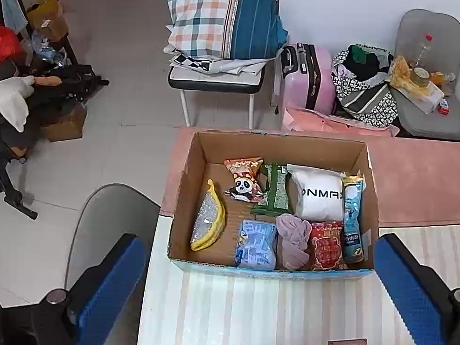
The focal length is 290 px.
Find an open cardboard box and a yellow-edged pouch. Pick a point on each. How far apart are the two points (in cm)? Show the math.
Open cardboard box: pixel (368, 189), depth ≈ 50.5 cm
Yellow-edged pouch: pixel (206, 224), depth ≈ 51.5 cm
Difference in the image plane ≈ 30.9 cm
Depth difference = 51.5 − 50.5 = 1.0 cm
Distance = √(difference in the image plane² + depth difference²) = √(30.9² + 1.0²) = 30.9 cm
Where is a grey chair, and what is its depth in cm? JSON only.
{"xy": [111, 222], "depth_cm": 48.2}
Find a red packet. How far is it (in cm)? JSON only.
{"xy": [328, 245], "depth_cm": 48.8}
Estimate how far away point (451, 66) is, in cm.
117.7
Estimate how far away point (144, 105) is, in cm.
174.7
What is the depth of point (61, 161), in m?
1.502
